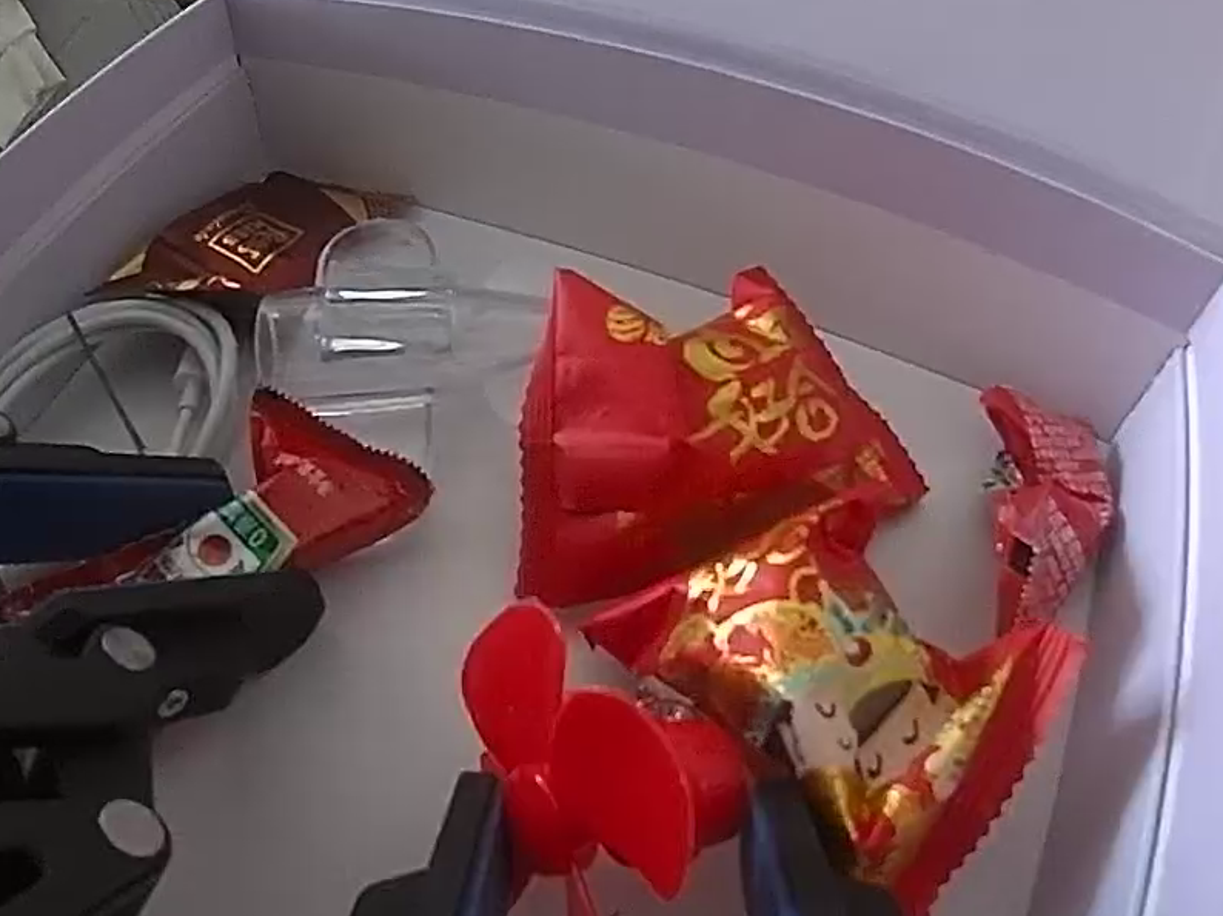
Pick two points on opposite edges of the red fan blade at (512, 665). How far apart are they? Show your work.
True span: about 2.1 cm
Opposite edges: (512, 605), (512, 770)
Apparent span = 770 - 605 = 165 px
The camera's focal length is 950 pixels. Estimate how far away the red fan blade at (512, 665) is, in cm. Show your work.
Depth = focal length * true span / apparent span = 950 * 2.1 / 165 = 12.1 cm
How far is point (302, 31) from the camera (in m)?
0.178
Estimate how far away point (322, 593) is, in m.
0.160
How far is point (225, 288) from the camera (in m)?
0.174
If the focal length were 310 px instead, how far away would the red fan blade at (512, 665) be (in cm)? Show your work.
Depth = focal length * true span / apparent span = 310 * 2.1 / 165 = 3.9 cm
